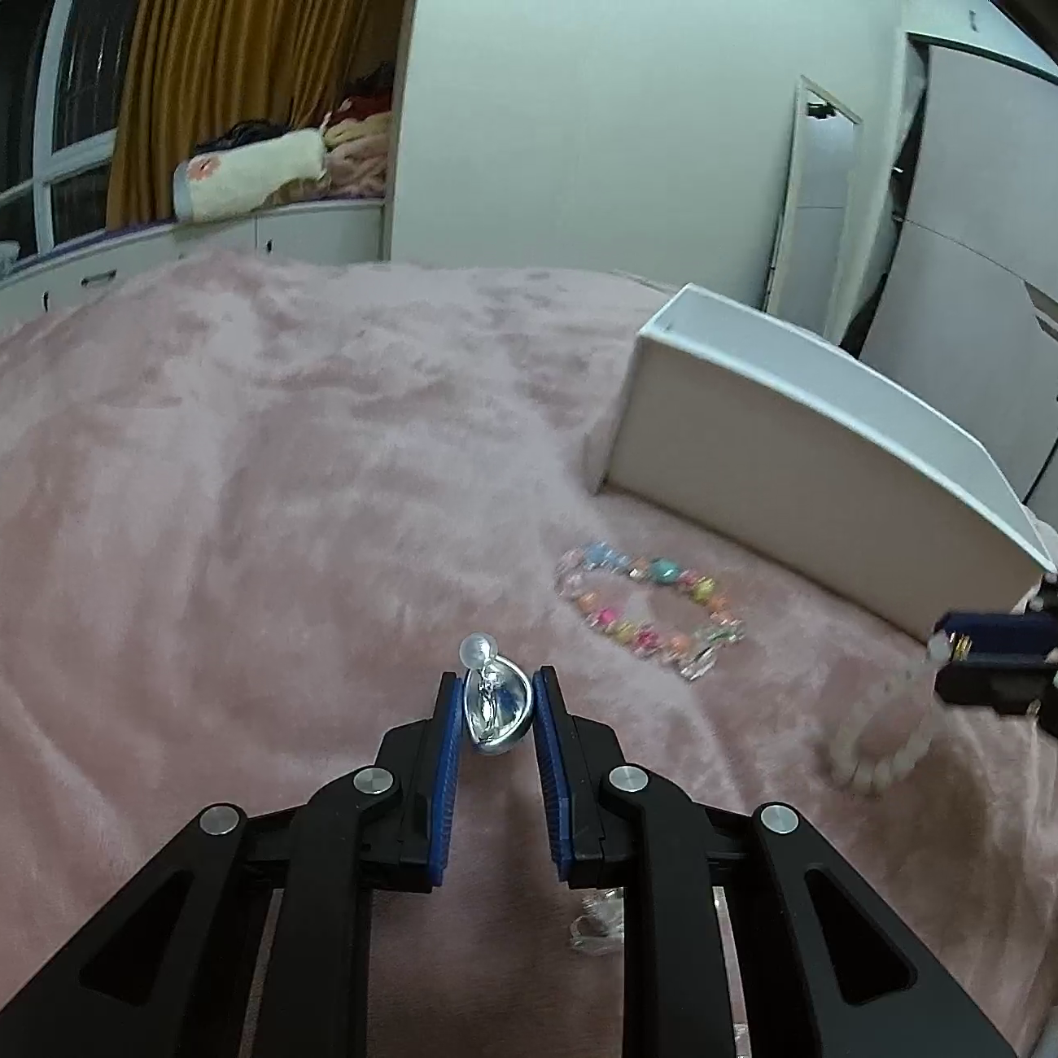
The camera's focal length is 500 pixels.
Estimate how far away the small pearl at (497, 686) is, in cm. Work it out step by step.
Actual size ≈ 2.9 cm
Edges: (494, 638), (502, 753)
Size in pixels = √((502 − 494)² + (753 − 638)²) = 115 px
Depth = focal length × actual size / size in pixels = 500 × 2.9 / 115 = 12.6 cm
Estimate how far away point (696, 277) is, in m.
1.252
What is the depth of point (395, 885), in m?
0.066
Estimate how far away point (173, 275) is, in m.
0.344
